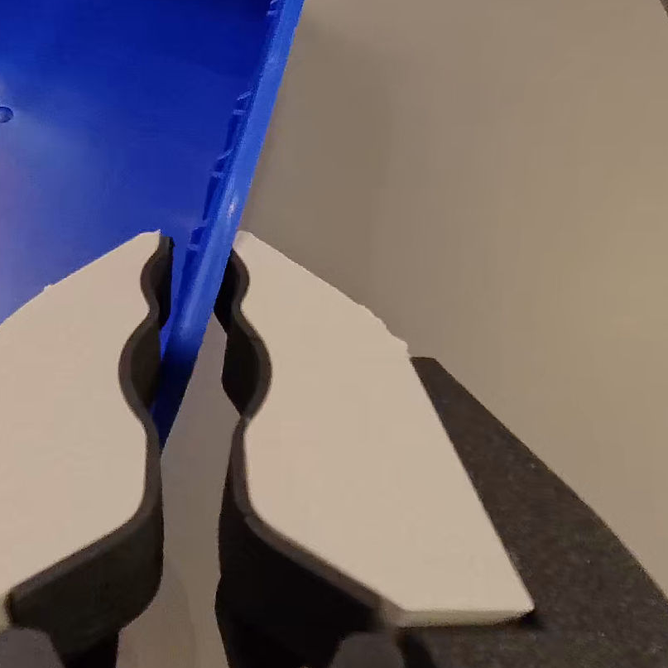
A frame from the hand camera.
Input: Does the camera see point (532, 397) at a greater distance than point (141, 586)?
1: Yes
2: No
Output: 1
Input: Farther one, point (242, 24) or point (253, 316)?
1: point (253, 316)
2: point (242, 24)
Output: 2
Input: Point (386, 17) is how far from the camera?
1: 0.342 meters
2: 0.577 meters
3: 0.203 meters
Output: 1
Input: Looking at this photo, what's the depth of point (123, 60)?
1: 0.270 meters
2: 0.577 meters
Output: 1
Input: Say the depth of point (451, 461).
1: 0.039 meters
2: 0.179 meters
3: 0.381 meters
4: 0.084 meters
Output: 4
